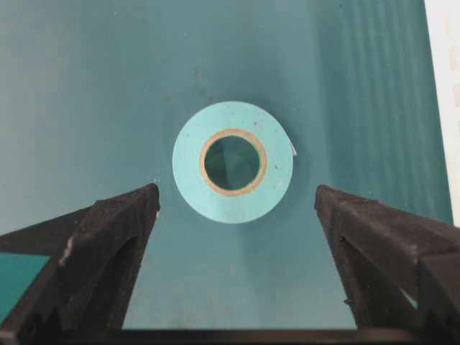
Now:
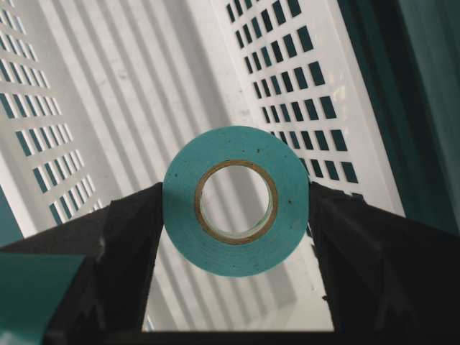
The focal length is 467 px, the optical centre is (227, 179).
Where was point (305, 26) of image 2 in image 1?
out of view
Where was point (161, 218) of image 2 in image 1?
on the gripper
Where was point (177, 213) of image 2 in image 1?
moved
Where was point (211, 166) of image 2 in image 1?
moved
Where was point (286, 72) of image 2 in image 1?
out of view
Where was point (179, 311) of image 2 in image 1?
out of view
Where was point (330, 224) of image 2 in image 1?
on the gripper
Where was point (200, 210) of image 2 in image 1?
moved
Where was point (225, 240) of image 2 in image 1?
moved
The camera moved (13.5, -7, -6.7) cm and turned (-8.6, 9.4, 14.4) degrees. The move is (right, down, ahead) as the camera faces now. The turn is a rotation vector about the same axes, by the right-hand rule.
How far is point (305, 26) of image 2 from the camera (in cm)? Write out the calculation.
Same point in image 1: out of view, so can't triangulate
Depth ≈ 19.9 cm
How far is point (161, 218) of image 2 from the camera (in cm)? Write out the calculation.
Same point in image 1: it moves with the camera, so can't triangulate
Depth ≈ 14.9 cm
